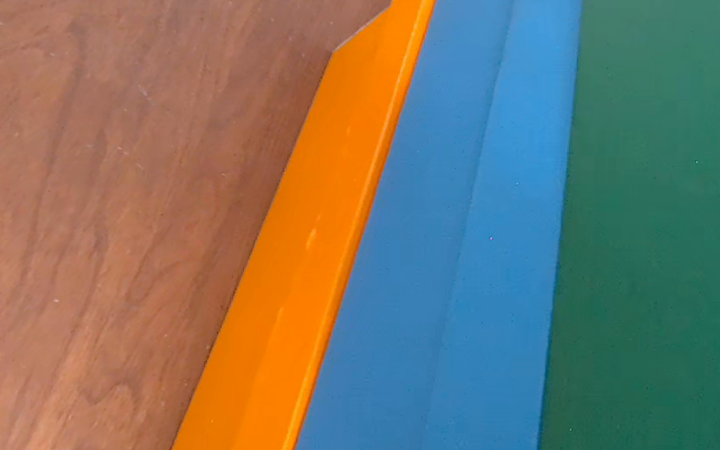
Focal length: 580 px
**Question:** Distance of the point at (656,289) from the lens? Answer in m. Number only.
**Answer:** 0.128

**Question:** Is the gap between the camera and the point at (470,93) smaller than 0.4m?
**Answer:** Yes

**Question:** How far away does the point at (105,316) sit from the point where this was shot? Answer in m. Number only.
**Answer:** 0.323

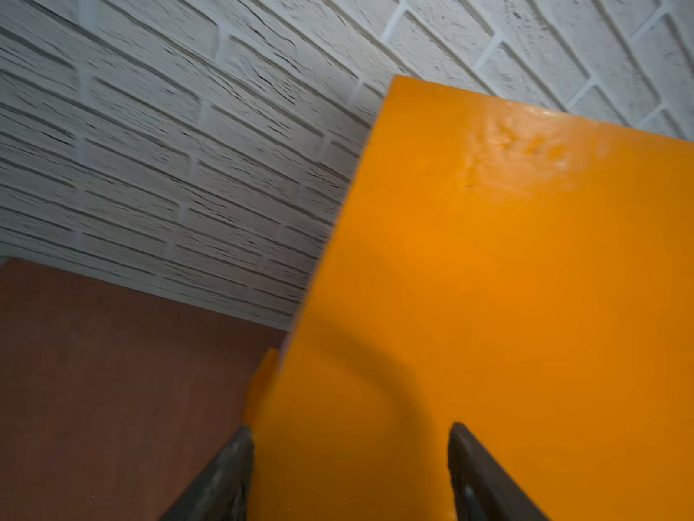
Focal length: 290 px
**Question:** Distance of the point at (597,356) from the lens? Answer in m. Number only.
**Answer:** 0.136

**Question:** Is the gap between the camera and the point at (312,236) smaller than 0.81m?
**Answer:** Yes

**Question:** How far away does the point at (251,293) sit from the point where this was shot? Answer in m. Number only.
**Answer:** 0.706

